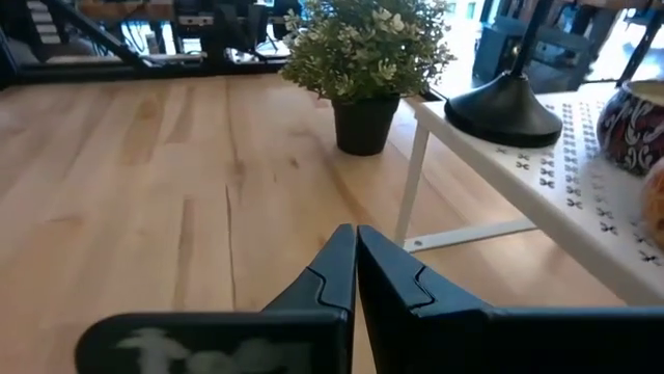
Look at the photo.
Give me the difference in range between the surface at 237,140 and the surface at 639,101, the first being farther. About 30.9 centimeters.
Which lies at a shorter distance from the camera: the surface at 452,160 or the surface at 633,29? Should be the surface at 452,160.
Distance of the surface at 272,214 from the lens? The camera is 34.3 centimeters from the surface at 272,214.
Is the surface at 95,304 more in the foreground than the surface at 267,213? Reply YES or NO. YES.
